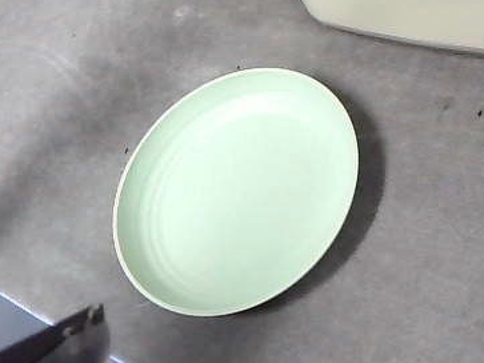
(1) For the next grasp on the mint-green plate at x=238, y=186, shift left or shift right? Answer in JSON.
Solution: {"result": "left"}
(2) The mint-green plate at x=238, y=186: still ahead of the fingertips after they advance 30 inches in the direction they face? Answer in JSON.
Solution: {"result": false}
